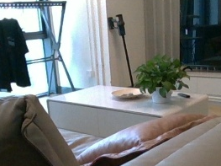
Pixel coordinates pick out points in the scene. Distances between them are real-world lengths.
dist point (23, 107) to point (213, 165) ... 43.0 cm
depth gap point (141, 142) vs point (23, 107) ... 40.5 cm
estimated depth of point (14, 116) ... 65.2 cm
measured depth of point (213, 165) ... 73.2 cm
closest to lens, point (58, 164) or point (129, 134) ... point (58, 164)
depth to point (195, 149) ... 80.2 cm
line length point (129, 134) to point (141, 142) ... 13.0 cm
